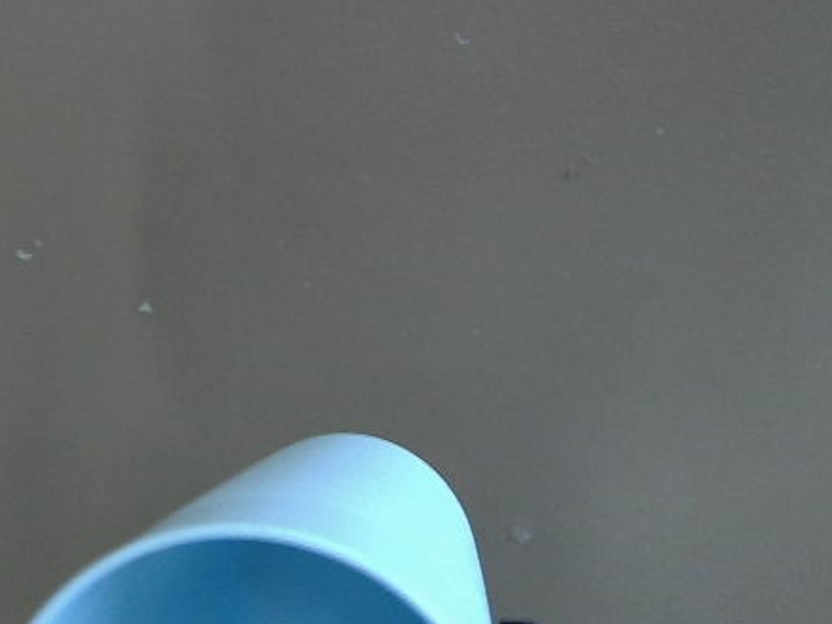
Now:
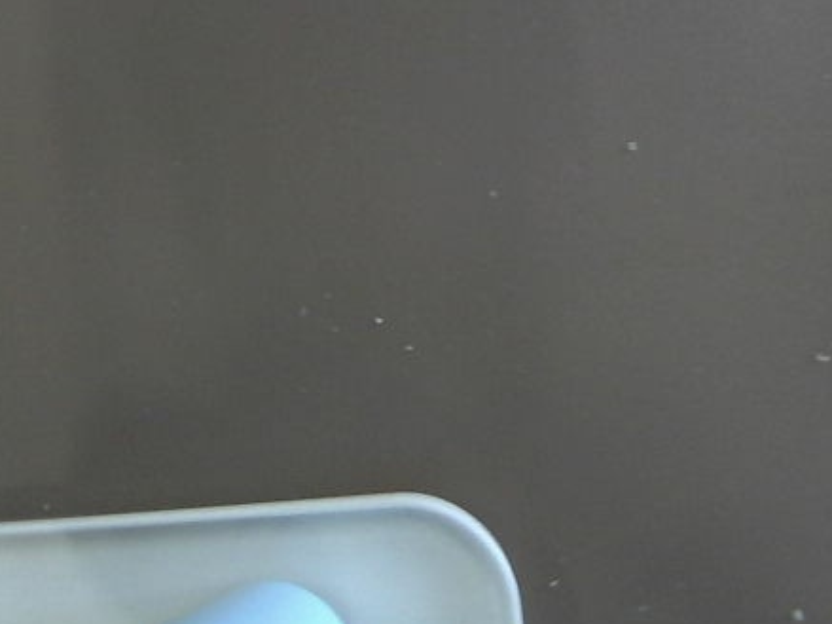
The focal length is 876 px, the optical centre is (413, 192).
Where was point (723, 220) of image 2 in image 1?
out of view
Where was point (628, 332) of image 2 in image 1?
out of view
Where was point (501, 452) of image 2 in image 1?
out of view
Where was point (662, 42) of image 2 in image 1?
out of view
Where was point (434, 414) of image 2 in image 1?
out of view
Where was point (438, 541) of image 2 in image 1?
out of view
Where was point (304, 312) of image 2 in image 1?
out of view
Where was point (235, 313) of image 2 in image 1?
out of view
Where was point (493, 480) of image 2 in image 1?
out of view
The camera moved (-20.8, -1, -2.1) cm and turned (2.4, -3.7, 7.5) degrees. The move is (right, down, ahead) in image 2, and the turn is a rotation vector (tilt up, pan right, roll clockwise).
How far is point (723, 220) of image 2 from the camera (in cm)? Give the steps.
Same point in image 1: out of view, so can't triangulate
Depth by eye ≈ 26.8 cm
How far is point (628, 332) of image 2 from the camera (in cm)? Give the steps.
Same point in image 1: out of view, so can't triangulate
Depth by eye ≈ 27.2 cm
